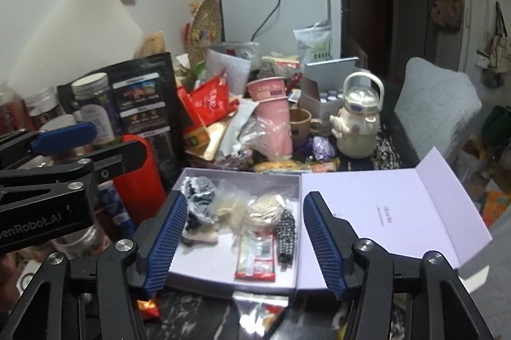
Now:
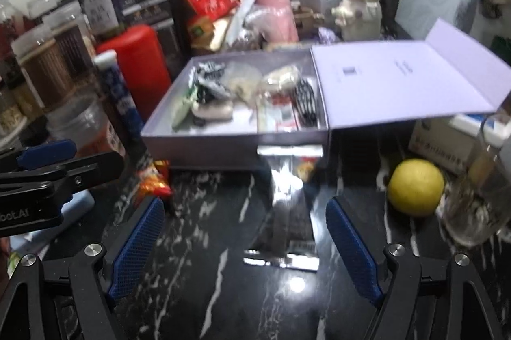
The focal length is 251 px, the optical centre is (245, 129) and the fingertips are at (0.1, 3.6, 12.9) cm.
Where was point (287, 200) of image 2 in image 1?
out of view
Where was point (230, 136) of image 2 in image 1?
[209, 279]
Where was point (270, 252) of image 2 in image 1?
out of view
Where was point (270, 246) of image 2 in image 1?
out of view
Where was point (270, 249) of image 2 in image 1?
out of view
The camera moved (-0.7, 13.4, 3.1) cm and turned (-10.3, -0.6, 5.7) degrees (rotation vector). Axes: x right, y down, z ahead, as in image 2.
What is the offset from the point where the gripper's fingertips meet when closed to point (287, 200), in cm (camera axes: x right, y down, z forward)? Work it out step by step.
Same point in image 1: out of view, so can't triangulate
Estimated depth ≈ 20.4 cm
Right of the camera ≈ 3.5 cm
Down from the camera ≈ 6.0 cm
Offset = (right, down, depth) - fingertips = (3.5, 6.0, 20.4) - (0.1, 3.6, 12.9) = (3.4, 2.4, 7.5) cm
Would closing now pinch that exact spot? no
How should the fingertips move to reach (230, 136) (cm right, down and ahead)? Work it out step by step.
Same point in image 1: (209, 279)
Lens distortion: too large to triangulate
Estimated depth ≈ 26.5 cm
Right of the camera = (x - centre x) * depth / focal length = (230 - 245) * 26.5 / 251 = -1.6 cm
Down from the camera = (y - centre y) * depth / focal length = (136 - 129) * 26.5 / 251 = 0.7 cm
Offset = (right, down, depth) - fingertips = (-1.6, 0.7, 26.5) - (0.1, 3.6, 12.9) = (-1.7, -2.9, 13.6) cm
Would closing now pinch that exact spot? no
